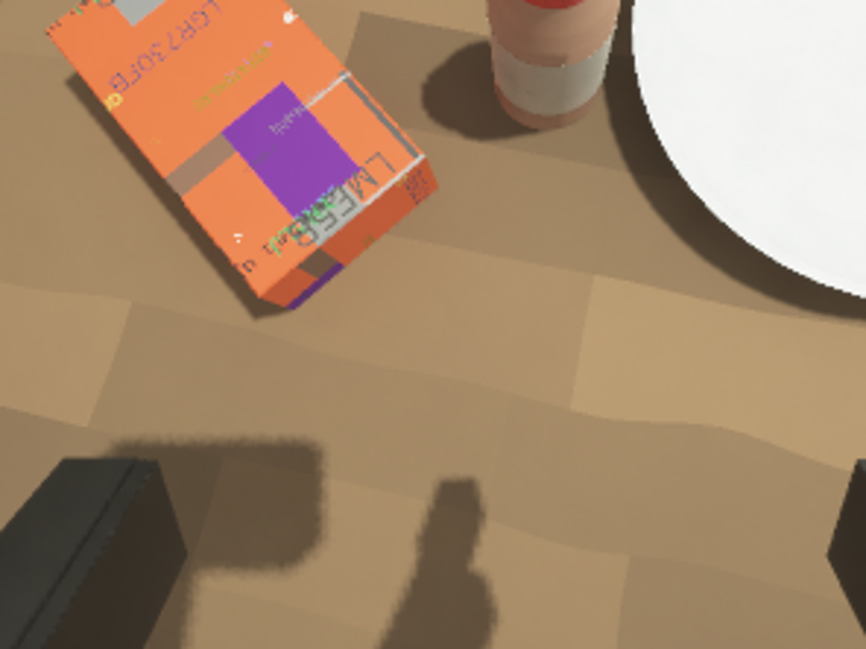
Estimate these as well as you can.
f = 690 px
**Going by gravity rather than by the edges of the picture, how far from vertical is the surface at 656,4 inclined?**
53°

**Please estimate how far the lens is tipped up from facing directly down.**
10°

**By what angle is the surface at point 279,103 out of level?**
0°

